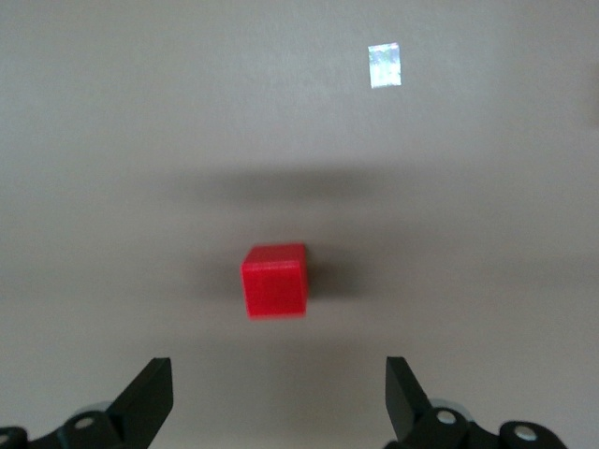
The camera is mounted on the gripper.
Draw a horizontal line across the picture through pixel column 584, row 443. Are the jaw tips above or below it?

Above.

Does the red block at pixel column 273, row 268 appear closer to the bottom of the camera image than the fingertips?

No.

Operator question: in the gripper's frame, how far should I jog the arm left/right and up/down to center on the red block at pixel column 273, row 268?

Left: 12 millimeters and up: 21 millimeters.

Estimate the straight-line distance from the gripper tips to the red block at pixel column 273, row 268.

Approximately 122 millimeters.

